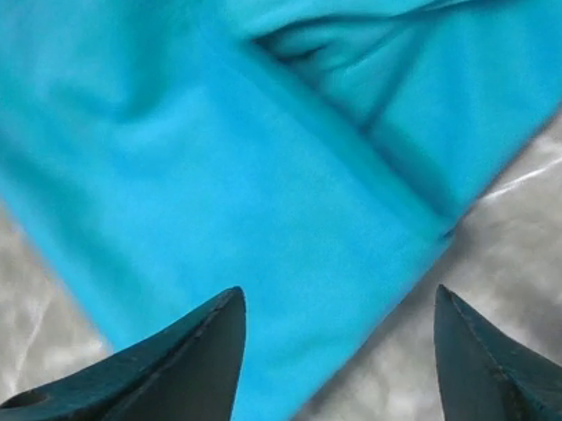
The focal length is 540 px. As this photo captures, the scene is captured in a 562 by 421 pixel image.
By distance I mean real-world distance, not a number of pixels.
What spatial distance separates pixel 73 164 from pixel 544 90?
231 mm

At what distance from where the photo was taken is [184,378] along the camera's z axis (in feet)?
0.325

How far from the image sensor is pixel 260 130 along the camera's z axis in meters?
0.216

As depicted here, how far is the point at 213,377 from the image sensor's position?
0.117 meters

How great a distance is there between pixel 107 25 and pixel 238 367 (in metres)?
0.177

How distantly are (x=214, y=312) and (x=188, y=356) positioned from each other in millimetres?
22

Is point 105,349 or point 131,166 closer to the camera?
point 131,166

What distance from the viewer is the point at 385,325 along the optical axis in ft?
0.733

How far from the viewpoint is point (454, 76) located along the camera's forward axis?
7.27 inches

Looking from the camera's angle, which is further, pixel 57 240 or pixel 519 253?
pixel 57 240

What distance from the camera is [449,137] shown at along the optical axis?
19.0 centimetres

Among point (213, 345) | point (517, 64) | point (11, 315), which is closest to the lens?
point (213, 345)

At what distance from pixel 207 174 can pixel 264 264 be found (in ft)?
0.159

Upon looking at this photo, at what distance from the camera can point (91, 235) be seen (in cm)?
28.8

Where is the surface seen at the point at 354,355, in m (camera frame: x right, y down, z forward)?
(0.032, 0.064, 0.234)

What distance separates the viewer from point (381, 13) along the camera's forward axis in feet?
0.600

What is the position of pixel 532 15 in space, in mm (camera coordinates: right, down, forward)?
(80, -62, 165)

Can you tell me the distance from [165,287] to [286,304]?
0.073 meters

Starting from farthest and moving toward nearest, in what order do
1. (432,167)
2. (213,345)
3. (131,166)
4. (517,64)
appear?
(131,166) → (432,167) → (517,64) → (213,345)

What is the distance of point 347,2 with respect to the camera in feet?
0.615

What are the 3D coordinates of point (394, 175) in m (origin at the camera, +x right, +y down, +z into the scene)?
(0.041, -0.013, 0.195)

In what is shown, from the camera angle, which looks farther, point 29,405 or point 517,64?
point 517,64

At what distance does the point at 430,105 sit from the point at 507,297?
0.252 ft
